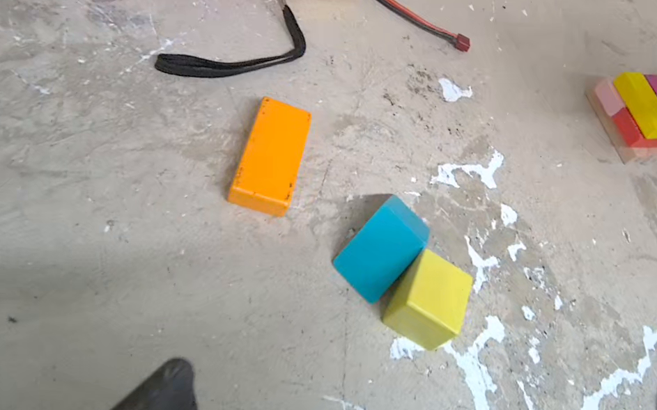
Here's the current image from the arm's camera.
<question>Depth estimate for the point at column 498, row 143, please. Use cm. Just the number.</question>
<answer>33.1</answer>
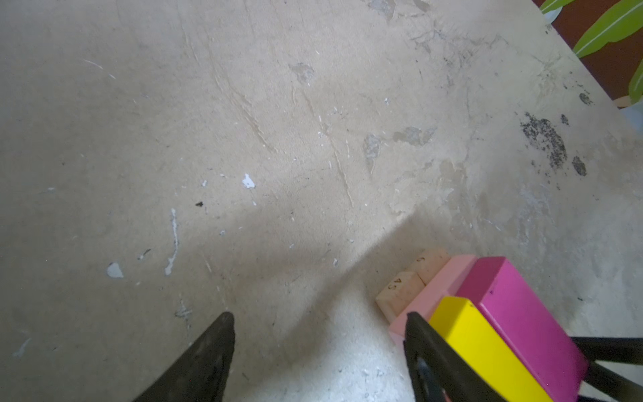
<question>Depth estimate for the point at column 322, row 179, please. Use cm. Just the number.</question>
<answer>14.3</answer>
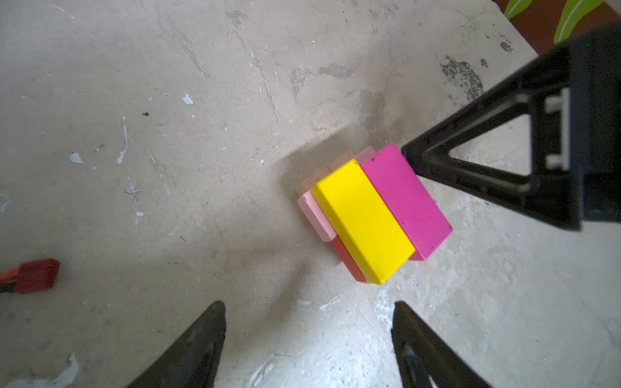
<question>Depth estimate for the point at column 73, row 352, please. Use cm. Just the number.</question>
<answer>10.6</answer>
